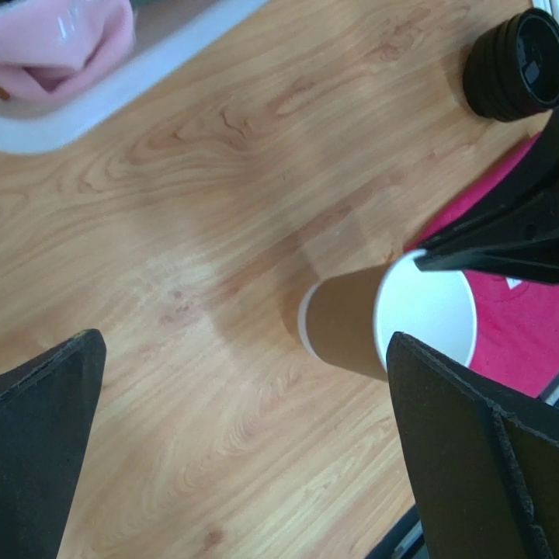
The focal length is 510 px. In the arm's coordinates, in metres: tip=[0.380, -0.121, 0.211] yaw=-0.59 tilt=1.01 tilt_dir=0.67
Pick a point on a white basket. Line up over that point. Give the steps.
White basket: at (14, 126)
Going straight down, the gripper lands at: (111, 328)
Error right in the picture ≈ -0.064 m
Error up in the picture ≈ 0.086 m
Picture right, in the arm's axes = (cos(yaw), sin(yaw)) = (cos(-0.59), sin(-0.59)) = (0.831, -0.556)
Picture up, in the arm's axes = (-sin(yaw), cos(yaw)) = (0.556, 0.831)
Move = error right × picture right + error up × picture up = -0.064 × (0.831, -0.556) + 0.086 × (0.556, 0.831) = (-0.005, 0.107) m
Goal = tip + move = (0.380, -0.121) + (-0.005, 0.107) = (0.375, -0.014) m
Distance to move = √((-0.005)² + 0.107²) = 0.107 m
Lined up before moving (within 0.02 m)? 0.107 ≥ 0.02, so no
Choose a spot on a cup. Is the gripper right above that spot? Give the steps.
Cup: at (369, 303)
Going straight down, the gripper lands at: (111, 328)
Error right in the picture ≈ 0.125 m
Error up in the picture ≈ 0.018 m
Picture right, in the arm's axes = (cos(yaw), sin(yaw)) = (cos(-0.59), sin(-0.59)) = (0.831, -0.556)
Picture up, in the arm's axes = (-sin(yaw), cos(yaw)) = (0.556, 0.831)
Move = error right × picture right + error up × picture up = 0.125 × (0.831, -0.556) + 0.018 × (0.556, 0.831) = (0.114, -0.055) m
Goal = tip + move = (0.380, -0.121) + (0.114, -0.055) = (0.494, -0.176) m
Distance to move = √(0.114² + (-0.055)²) = 0.127 m
Lined up (within 0.02 m)? 0.127 ≥ 0.02, so no
